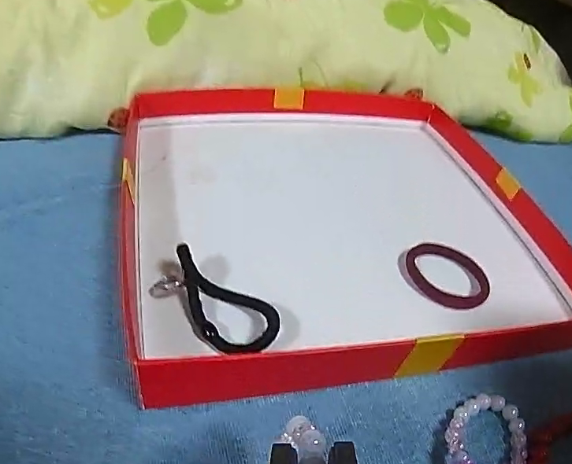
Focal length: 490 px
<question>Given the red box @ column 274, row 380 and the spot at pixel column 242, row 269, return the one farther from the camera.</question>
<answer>The spot at pixel column 242, row 269 is farther.</answer>
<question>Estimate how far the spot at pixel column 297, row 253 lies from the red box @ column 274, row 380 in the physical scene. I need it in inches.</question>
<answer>roughly 3.7 in</answer>
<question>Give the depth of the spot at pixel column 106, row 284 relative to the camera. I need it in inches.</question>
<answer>Close to 9.4 in.</answer>
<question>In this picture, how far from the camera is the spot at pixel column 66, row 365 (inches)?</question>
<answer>About 7.7 in from the camera.</answer>
